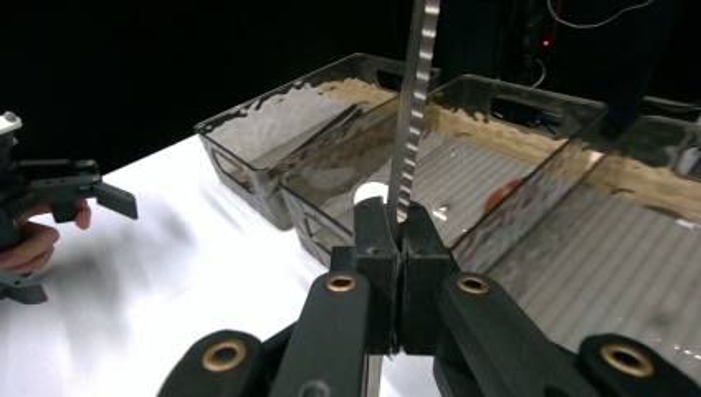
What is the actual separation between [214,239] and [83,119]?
0.456 metres

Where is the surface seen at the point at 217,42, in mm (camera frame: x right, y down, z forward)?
(-302, -356, 814)

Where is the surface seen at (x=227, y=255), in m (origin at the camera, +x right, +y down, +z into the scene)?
(-0.120, 0.056, 0.352)

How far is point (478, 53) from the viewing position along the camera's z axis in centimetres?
132.6

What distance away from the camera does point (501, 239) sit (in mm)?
271

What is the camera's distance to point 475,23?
50.20 inches

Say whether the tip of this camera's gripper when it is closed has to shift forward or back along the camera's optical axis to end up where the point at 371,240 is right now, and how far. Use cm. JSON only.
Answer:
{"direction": "back", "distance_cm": 3.0}

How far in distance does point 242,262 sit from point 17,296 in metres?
0.159

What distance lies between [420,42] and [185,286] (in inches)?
12.75

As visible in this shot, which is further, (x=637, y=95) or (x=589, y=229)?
(x=637, y=95)

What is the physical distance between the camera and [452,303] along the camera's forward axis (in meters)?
0.065

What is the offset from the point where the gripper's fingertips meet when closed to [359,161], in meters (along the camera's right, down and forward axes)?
(0.000, -0.044, 0.245)

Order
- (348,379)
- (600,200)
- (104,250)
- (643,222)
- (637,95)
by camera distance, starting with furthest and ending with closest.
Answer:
(637,95) → (104,250) → (600,200) → (643,222) → (348,379)

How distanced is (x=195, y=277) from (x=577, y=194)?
0.329 meters

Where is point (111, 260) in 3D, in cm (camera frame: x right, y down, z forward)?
(-25.1, 6.5, 37.5)

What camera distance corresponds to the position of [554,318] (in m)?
0.249

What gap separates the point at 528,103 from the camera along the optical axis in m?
0.366

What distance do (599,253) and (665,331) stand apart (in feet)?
0.221

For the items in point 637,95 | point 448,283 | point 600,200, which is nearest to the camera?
point 448,283

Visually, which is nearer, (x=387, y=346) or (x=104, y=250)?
(x=387, y=346)

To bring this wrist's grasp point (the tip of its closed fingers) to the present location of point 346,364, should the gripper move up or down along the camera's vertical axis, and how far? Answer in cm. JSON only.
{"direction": "down", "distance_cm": 1.7}

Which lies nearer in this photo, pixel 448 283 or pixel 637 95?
pixel 448 283

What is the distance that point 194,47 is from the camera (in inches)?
30.35

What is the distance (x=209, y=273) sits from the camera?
0.338 meters

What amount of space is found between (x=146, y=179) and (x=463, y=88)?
432mm

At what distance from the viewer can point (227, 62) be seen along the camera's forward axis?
2.813ft

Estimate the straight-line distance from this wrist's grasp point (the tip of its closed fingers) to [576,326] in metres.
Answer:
0.210
